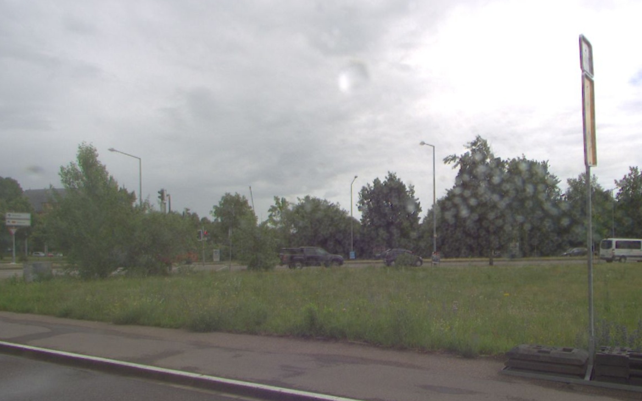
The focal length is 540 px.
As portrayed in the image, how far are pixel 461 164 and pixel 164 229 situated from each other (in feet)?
90.9

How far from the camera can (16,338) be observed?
31.5 feet

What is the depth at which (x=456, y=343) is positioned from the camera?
6994 millimetres

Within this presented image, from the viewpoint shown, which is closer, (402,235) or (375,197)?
(375,197)

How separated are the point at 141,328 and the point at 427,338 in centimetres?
557

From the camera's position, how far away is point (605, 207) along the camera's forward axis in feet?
242

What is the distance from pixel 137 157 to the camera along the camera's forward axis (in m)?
51.9

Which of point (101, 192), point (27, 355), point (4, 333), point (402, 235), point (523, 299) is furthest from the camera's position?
point (402, 235)

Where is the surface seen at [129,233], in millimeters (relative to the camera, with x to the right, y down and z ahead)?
(-8569, 1493, 25164)

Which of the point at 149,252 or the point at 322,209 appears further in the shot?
the point at 322,209

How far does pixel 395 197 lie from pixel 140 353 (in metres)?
60.2

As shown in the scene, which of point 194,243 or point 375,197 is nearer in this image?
point 194,243

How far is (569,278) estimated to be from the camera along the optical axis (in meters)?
25.8

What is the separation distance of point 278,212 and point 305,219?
668 centimetres

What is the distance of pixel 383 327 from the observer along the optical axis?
840cm

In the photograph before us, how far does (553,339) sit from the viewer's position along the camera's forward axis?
25.0 feet

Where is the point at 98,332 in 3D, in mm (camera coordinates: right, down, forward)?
(-4007, 2310, 9958)

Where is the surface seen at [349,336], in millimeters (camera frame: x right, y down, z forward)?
(442, 2037, 8239)

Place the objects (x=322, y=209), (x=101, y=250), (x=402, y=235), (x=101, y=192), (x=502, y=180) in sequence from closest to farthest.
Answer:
(x=101, y=250) → (x=101, y=192) → (x=502, y=180) → (x=322, y=209) → (x=402, y=235)

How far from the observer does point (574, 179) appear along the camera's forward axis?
248 ft

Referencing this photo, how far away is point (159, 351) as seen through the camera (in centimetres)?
799

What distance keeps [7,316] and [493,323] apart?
1076 cm

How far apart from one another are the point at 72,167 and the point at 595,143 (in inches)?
960
